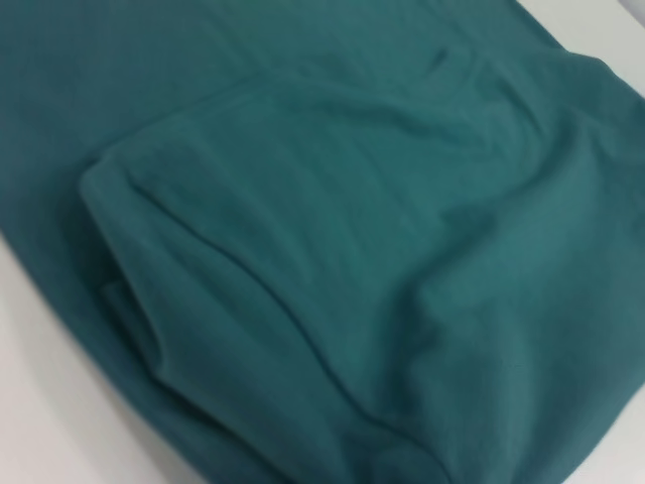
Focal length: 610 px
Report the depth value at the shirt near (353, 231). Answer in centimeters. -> 31.3 cm
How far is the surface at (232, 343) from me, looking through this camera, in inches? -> 9.5 in
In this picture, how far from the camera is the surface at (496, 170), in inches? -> 15.9 in
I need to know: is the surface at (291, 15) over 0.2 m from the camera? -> Yes
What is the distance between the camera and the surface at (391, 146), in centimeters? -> 36.8 cm
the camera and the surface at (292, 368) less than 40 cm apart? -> Yes
